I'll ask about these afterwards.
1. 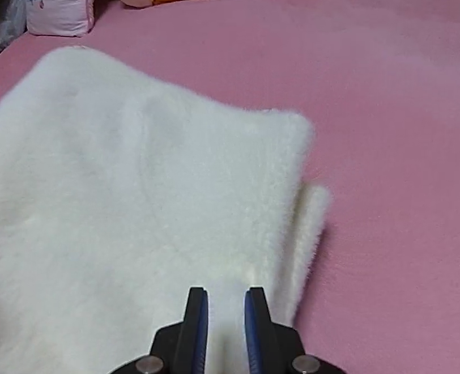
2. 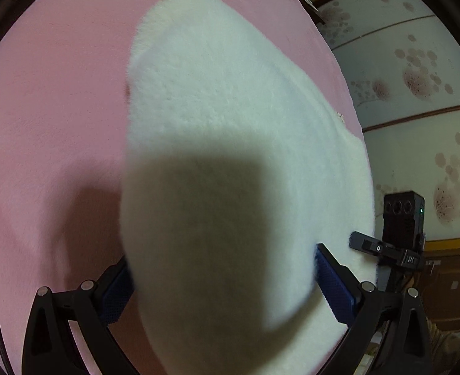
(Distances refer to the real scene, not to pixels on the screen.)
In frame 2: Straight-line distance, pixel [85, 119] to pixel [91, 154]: 2.3 centimetres.
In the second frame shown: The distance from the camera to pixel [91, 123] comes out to 8.8 centimetres.
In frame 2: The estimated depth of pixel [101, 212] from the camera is 9.1 centimetres.
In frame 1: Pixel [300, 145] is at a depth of 25.1 centimetres.
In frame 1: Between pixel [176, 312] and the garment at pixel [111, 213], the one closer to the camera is pixel [176, 312].
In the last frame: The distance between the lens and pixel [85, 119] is 8.5 centimetres.
